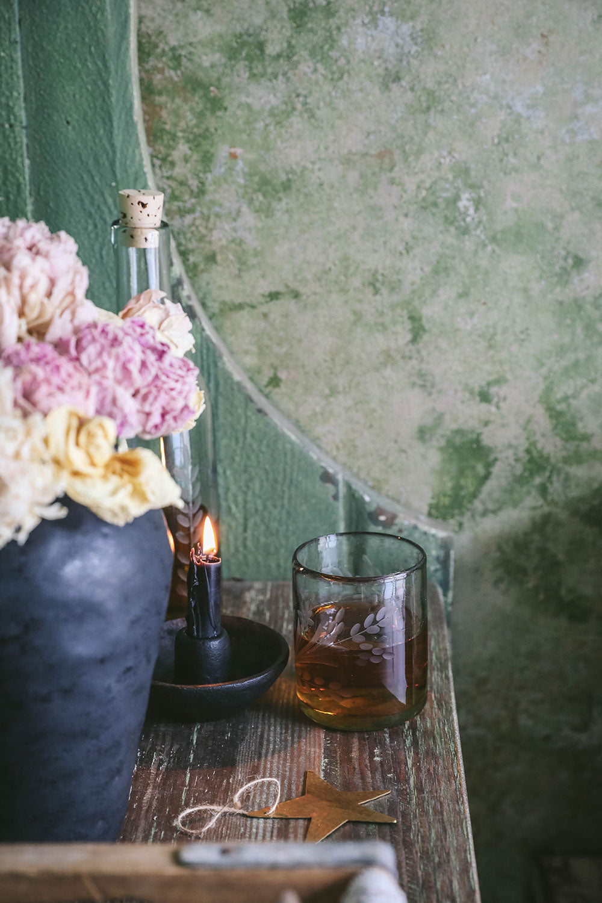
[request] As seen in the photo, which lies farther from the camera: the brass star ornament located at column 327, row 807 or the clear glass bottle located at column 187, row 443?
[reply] the clear glass bottle
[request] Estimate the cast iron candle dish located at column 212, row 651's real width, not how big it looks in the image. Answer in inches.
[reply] 3 in
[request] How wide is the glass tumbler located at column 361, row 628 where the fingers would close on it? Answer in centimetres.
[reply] 7 cm
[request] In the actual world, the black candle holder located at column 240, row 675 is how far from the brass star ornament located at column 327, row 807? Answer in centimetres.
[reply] 11 cm
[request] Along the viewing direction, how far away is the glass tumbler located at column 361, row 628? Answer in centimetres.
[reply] 67 cm
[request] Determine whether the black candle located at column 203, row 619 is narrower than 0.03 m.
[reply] yes
